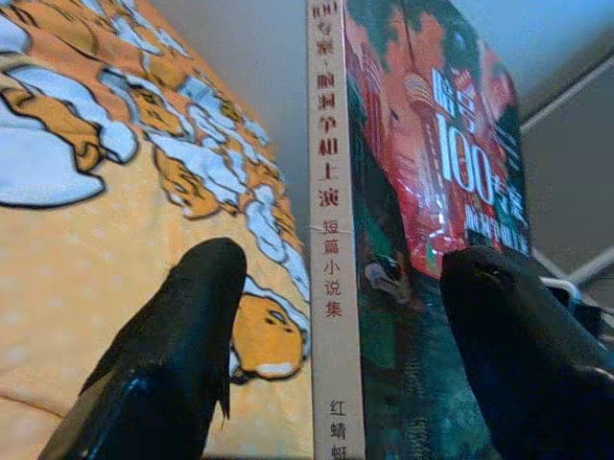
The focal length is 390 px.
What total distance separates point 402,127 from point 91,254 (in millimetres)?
296

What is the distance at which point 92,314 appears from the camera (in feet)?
0.957

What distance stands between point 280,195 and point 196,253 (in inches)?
32.90

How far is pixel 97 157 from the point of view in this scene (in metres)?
0.412

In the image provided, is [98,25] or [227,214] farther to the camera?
[98,25]

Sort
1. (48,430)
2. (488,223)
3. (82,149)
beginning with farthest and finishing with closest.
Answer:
(82,149), (48,430), (488,223)

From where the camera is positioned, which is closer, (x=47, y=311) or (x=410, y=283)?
(x=410, y=283)

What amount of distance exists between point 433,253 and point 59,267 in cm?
28.4

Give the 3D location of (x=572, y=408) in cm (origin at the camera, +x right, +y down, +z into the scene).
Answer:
(3.9, 2.6, 5.8)

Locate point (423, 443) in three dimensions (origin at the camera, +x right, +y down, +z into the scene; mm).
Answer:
(29, 53, 99)

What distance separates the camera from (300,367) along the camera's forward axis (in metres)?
0.461

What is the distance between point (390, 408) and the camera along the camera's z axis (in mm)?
90

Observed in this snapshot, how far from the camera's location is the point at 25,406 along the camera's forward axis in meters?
0.228

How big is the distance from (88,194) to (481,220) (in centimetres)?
34.9

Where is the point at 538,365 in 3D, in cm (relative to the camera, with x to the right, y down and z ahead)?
(3.7, 2.2, 6.3)

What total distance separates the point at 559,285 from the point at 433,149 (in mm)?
176

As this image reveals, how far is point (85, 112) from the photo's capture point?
0.446 m

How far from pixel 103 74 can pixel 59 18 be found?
0.093m

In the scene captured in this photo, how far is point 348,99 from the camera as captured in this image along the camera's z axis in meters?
0.103

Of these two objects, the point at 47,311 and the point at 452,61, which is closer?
the point at 452,61

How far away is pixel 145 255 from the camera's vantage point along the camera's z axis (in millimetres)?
375

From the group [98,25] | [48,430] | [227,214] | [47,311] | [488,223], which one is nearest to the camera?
[488,223]

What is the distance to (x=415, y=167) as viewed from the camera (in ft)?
0.437
